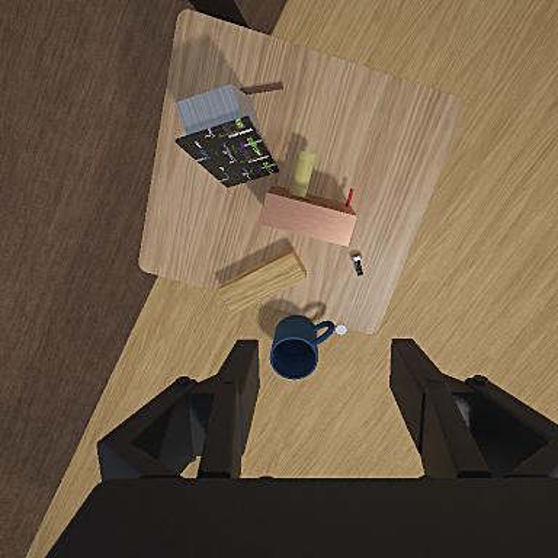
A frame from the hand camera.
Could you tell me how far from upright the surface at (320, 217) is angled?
about 90°
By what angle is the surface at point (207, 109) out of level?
about 0°
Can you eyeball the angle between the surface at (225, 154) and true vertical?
about 23°
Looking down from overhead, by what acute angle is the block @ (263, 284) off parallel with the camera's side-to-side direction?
about 29°
